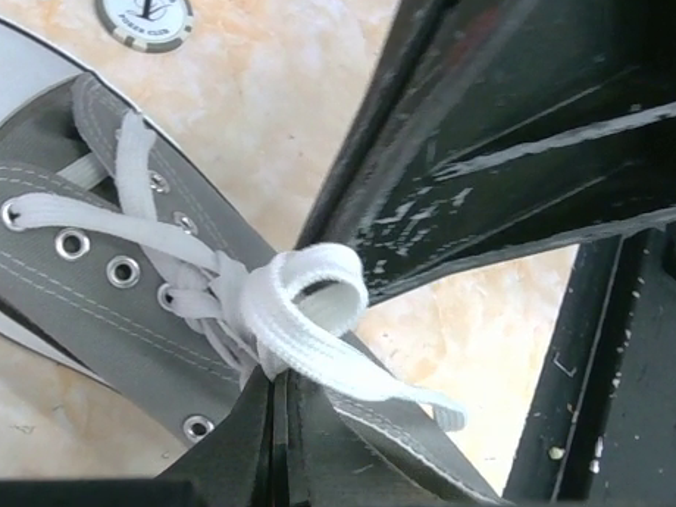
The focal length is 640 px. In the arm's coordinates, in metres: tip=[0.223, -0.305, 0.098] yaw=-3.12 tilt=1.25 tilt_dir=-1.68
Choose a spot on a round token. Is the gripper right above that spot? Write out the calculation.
Round token: pixel (143, 8)
Where the gripper would land: (285, 378)
Offset right in the image ≈ -0.035 m
Offset up in the image ≈ 0.167 m
Image right, in the arm's axes = (cos(yaw), sin(yaw)) = (cos(-3.12), sin(-3.12)) = (-1.000, -0.022)
Image up, in the arm's axes = (-sin(yaw), cos(yaw)) = (0.022, -1.000)
Move = offset right * image right + offset up * image up = -0.035 * (-1.000, -0.022) + 0.167 * (0.022, -1.000) = (0.039, -0.166) m
Goal = tip + move = (0.223, -0.305) + (0.039, -0.166) = (0.262, -0.471) m
Distance to move = sqrt(0.039^2 + (-0.166)^2) = 0.171 m
Lined up (within 0.02 m)? 0.171 >= 0.02, so no
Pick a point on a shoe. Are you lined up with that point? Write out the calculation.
Shoe: pixel (30, 196)
Where the gripper would land: (285, 378)
Offset right in the image ≈ -0.063 m
Offset up in the image ≈ 0.049 m
Image right, in the arm's axes = (cos(yaw), sin(yaw)) = (cos(-3.12), sin(-3.12)) = (-1.000, -0.022)
Image up, in the arm's axes = (-sin(yaw), cos(yaw)) = (0.022, -1.000)
Move = offset right * image right + offset up * image up = -0.063 * (-1.000, -0.022) + 0.049 * (0.022, -1.000) = (0.064, -0.048) m
Goal = tip + move = (0.223, -0.305) + (0.064, -0.048) = (0.287, -0.353) m
Distance to move = sqrt(0.064^2 + (-0.048)^2) = 0.080 m
Lined up (within 0.02 m)? 0.080 >= 0.02, so no
